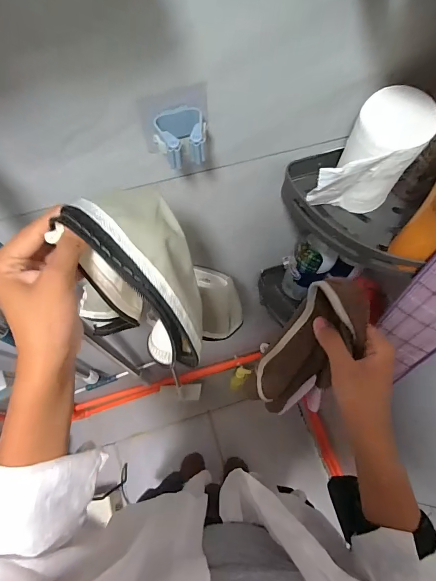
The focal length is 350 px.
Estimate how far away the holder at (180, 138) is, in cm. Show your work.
Opposite edges: (180, 106), (180, 171)
Actual span ≈ 6.3 cm
Span in pixels = 171 - 106 = 65 px
Depth = focal length * actual span / span in pixels = 350 * 6.3 / 65 = 33.9 cm
